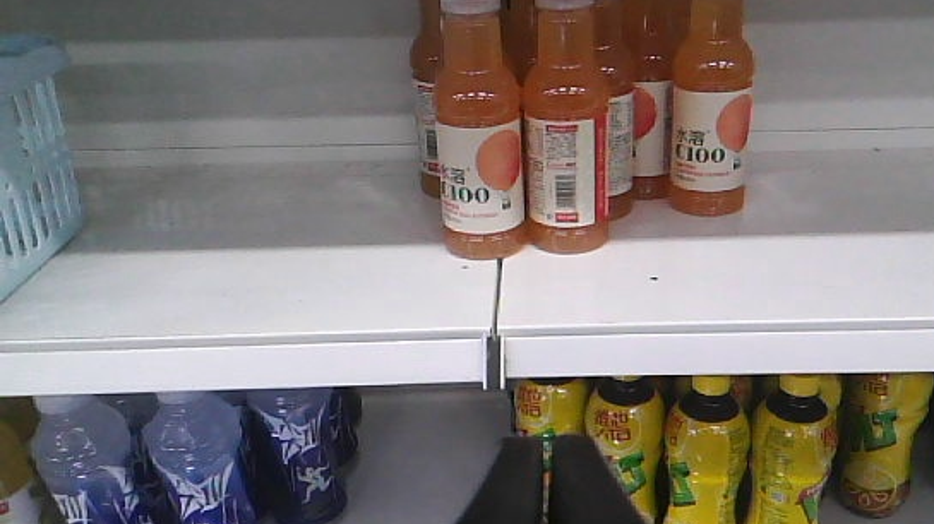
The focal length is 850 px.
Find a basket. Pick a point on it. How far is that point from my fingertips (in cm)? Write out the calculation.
Where the fingertips would meet: pixel (544, 495), depth ≈ 12.0 cm
Basket: pixel (26, 161), depth ≈ 61.6 cm
Forward = object depth − fingertip depth = 61.6 − 12.0 = 49.6 cm
Right of the fingertips ≈ -37.2 cm
Down from the fingertips ≈ -11.9 cm
Straight-line distance = √(forward² + right² + down²) = √(49.6² + (-37.2)² + (-11.9)²) = 63.1 cm
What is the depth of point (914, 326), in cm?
54.3
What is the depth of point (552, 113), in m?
0.599
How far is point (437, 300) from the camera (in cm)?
58.6
